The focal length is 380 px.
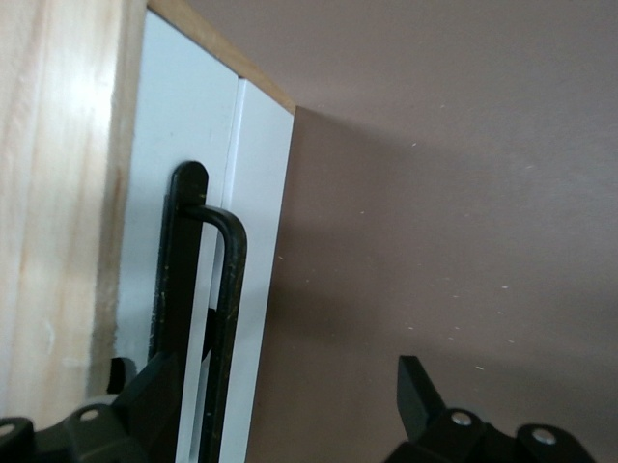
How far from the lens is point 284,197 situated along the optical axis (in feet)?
1.102

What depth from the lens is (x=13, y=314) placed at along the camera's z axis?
14.6 cm

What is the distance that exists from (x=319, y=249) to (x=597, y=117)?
234 mm

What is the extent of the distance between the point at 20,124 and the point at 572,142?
1.099 feet

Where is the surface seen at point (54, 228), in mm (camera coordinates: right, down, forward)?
(-95, -3, 138)

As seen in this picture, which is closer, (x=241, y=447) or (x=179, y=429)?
(x=179, y=429)

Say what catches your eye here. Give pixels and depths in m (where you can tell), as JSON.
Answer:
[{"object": "handle", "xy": [226, 289], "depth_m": 0.184}, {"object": "drawer", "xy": [218, 251]}]

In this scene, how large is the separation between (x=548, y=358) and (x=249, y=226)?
256 mm

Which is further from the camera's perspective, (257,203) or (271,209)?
(271,209)

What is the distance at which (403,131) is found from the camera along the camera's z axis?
1.007ft

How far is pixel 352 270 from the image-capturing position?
32.6 cm

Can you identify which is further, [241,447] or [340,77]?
[241,447]

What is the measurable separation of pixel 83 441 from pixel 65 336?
0.063 m

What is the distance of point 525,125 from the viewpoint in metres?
0.285

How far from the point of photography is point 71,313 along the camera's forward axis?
0.139 metres

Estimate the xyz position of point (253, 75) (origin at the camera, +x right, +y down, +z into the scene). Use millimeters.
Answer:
(-36, -99, 231)

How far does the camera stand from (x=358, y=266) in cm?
32.5

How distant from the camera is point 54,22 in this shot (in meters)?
0.130
